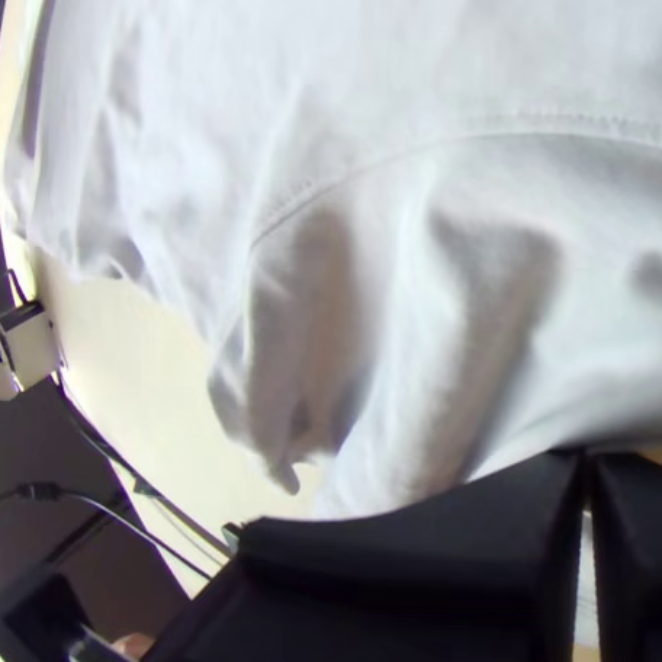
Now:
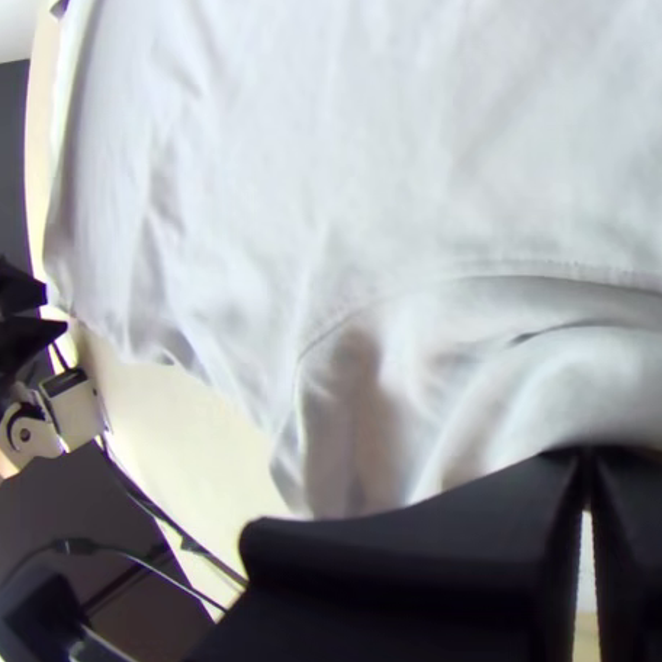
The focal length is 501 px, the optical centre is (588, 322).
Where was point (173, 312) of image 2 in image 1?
[123, 217]
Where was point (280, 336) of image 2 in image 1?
[234, 227]
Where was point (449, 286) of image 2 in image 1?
[448, 149]
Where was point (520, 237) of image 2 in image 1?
[545, 83]
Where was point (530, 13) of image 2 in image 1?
out of view
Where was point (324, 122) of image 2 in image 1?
out of view
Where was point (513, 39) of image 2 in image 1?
out of view
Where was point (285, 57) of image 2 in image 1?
out of view
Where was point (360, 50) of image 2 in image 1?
out of view
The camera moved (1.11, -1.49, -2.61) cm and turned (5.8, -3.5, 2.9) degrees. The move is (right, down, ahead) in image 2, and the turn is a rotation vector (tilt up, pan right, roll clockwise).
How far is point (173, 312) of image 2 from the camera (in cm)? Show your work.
Same point in image 1: (123, 217)
Lens distortion: too large to triangulate
Depth ~ 18.1 cm
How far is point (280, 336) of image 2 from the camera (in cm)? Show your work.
Same point in image 1: (234, 227)
Lens distortion: too large to triangulate
Depth ~ 14.9 cm
